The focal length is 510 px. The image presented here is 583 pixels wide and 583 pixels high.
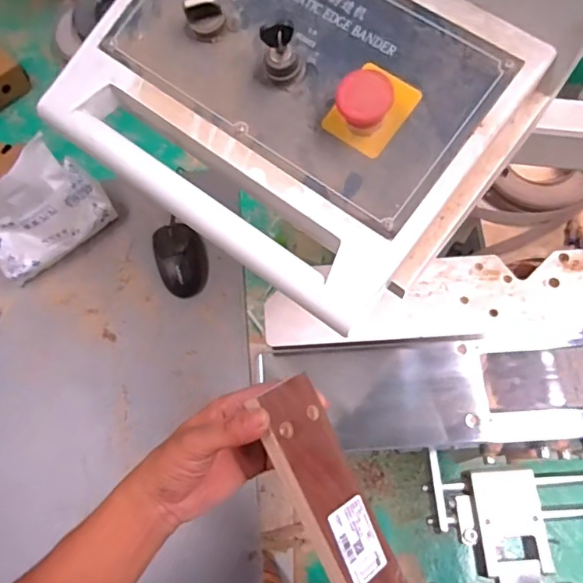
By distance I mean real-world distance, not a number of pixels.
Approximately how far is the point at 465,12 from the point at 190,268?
0.434m

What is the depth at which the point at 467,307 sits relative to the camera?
666 mm

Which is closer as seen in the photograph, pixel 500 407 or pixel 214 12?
pixel 214 12

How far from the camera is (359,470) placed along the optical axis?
1.465 m

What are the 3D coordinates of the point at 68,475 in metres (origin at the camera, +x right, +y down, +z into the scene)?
(-0.287, 0.239, 0.633)

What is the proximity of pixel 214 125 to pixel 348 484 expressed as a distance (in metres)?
0.301

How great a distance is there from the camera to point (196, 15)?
0.414 m

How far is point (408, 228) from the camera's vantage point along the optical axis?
37.1 cm

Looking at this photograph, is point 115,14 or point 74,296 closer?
point 115,14

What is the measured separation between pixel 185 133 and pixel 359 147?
0.135 metres

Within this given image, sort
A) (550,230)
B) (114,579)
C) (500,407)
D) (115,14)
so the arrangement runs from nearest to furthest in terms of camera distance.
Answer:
1. (114,579)
2. (115,14)
3. (500,407)
4. (550,230)

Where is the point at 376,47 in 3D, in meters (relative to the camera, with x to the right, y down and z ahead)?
(0.063, -0.177, 0.407)

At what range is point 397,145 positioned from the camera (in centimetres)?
38.5

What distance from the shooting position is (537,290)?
673mm

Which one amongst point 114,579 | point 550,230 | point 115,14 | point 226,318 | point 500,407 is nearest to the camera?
point 114,579

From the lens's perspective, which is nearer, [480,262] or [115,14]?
[115,14]

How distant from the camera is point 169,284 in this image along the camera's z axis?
70.2 cm

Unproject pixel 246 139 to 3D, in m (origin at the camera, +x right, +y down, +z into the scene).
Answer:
(-0.034, -0.112, 0.404)

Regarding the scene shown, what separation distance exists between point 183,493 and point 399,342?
36.2cm

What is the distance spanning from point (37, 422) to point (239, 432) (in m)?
0.423

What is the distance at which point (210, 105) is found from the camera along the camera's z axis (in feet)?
1.362

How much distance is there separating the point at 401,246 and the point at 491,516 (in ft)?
1.571

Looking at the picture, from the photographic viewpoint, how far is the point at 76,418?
2.168 ft
